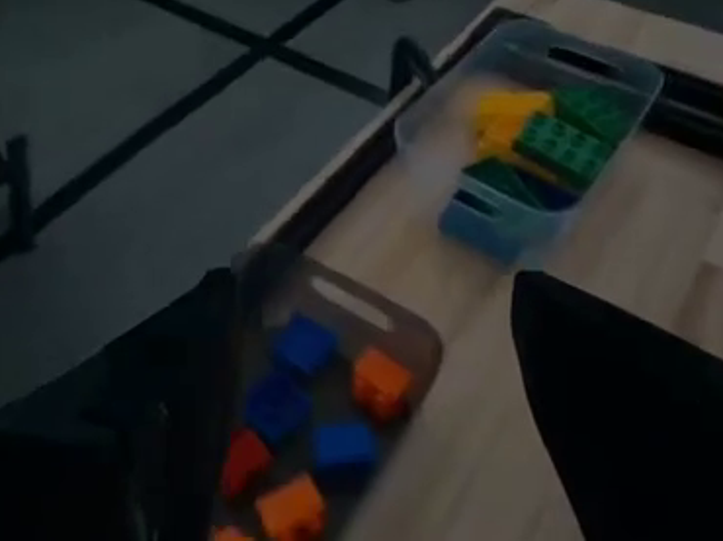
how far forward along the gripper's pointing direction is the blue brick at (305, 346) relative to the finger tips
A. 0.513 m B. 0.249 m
B.

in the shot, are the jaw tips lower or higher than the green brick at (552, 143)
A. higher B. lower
B.

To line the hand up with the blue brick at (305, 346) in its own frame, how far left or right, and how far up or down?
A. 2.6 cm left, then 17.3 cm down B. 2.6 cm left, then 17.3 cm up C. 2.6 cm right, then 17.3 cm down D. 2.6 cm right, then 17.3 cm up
A.

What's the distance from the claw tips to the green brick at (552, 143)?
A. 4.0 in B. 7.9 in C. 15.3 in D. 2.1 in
C.

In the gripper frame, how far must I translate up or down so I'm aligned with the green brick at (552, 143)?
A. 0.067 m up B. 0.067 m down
B.

